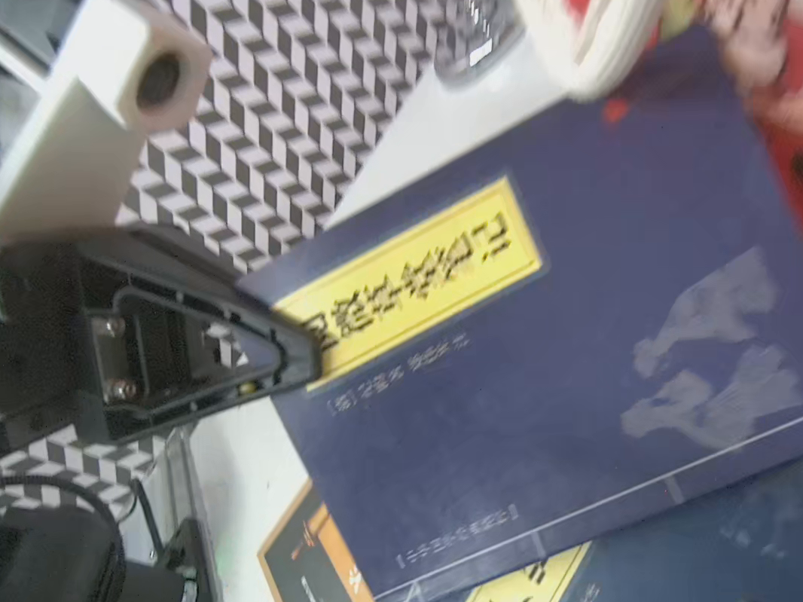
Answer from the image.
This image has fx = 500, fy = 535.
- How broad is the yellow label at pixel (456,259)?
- 3.3 centimetres
